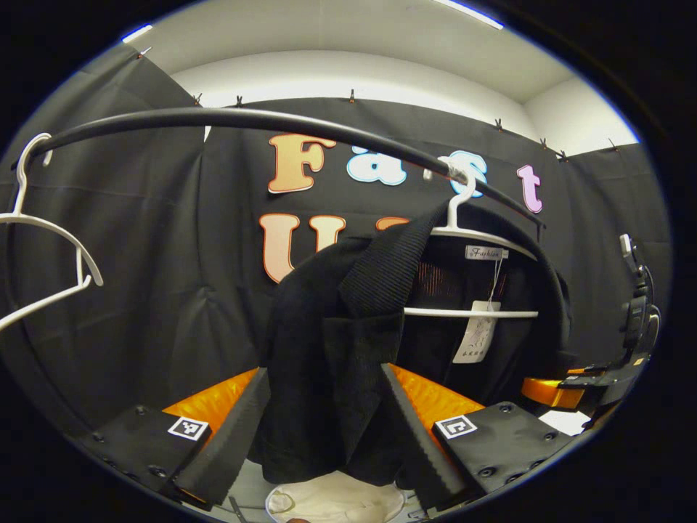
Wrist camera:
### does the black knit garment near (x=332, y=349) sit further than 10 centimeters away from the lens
yes

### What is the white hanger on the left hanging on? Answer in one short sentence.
The white hanger is hanging on the black rail.

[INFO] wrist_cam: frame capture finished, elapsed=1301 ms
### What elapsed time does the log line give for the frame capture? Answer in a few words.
1301 ms

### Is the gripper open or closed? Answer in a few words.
The gripper is open.

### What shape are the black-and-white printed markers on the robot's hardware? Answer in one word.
Square

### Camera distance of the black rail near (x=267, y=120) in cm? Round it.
13 centimeters

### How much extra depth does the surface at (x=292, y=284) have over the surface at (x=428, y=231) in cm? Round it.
4 centimeters

